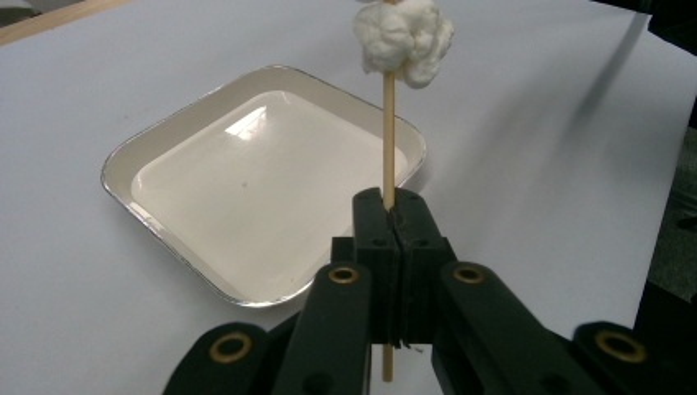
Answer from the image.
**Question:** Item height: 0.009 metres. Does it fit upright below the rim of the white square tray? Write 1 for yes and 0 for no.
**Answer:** 1

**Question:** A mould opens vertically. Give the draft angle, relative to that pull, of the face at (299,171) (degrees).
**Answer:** 89°

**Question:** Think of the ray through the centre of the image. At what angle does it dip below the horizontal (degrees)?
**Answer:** 51°

